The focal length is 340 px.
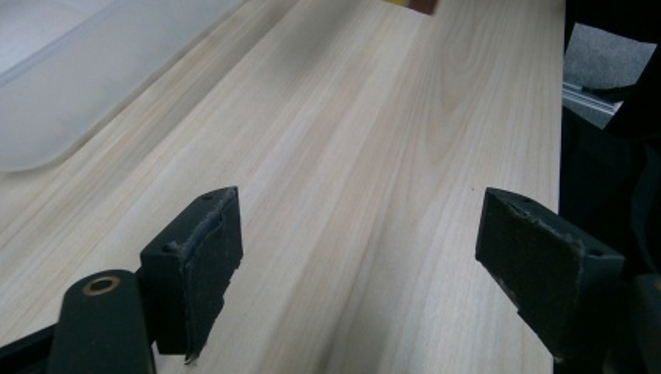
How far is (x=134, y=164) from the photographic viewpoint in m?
0.163

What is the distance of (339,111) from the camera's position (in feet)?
0.642

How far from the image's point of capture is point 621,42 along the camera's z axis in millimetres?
1611

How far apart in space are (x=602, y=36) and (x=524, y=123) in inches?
78.06

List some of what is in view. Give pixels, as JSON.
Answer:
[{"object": "clear container", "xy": [94, 70]}]

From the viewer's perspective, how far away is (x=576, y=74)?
1442mm

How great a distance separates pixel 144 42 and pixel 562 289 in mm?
196

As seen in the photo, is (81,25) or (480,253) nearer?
(480,253)

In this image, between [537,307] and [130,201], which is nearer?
[537,307]

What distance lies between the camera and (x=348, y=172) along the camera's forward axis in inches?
6.84

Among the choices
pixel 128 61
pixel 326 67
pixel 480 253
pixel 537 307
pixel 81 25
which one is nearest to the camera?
pixel 537 307

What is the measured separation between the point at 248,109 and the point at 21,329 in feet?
0.438

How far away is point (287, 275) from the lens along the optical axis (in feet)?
0.469

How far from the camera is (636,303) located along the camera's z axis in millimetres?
59

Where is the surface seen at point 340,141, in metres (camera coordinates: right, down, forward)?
(0.005, -0.025, 0.184)

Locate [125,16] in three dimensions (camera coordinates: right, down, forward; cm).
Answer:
(-9.1, -7.6, 14.9)

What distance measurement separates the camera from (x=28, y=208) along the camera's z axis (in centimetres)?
14.6

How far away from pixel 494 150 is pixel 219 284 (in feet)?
0.563
